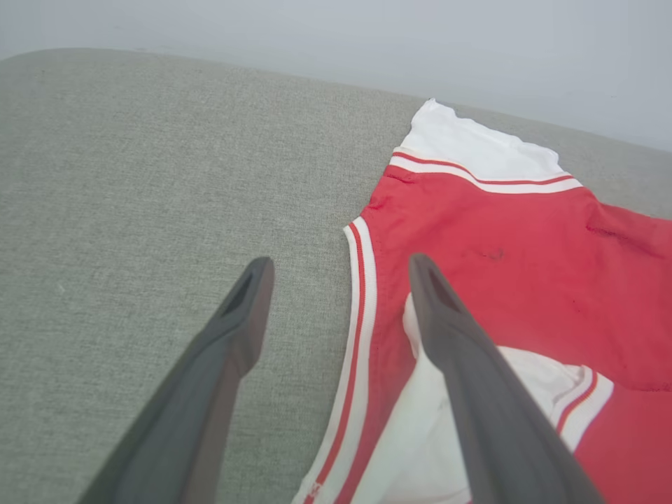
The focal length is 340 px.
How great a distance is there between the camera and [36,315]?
18.3 cm

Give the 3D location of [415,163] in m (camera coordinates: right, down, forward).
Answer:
(0.062, -0.070, 0.264)

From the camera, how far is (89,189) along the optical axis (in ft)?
0.761

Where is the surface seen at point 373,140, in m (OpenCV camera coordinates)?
(0.033, -0.099, 0.297)

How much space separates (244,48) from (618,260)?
0.527 metres

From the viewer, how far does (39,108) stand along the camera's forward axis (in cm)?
27.7

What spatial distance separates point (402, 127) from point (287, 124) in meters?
0.108

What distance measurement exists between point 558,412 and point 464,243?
11.3 centimetres

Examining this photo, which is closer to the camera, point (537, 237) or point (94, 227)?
point (94, 227)

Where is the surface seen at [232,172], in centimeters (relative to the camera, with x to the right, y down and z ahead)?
(-7.5, -5.9, 25.3)

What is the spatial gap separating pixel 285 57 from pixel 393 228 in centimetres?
40.1

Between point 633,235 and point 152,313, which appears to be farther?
point 633,235

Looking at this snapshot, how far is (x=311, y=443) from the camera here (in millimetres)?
164

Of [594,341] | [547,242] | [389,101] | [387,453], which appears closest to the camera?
[387,453]

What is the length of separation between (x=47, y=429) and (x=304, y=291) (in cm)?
13.2

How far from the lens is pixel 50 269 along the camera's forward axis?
198 mm

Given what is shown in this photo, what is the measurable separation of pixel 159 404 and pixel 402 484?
13.0cm

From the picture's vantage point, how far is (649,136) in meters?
0.550

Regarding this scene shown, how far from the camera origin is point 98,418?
0.161 meters

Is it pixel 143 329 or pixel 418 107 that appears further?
pixel 418 107

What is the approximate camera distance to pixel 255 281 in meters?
0.095

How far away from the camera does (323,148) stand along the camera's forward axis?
0.923 feet

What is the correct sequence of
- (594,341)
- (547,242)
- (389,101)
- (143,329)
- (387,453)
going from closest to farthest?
(387,453), (143,329), (594,341), (547,242), (389,101)
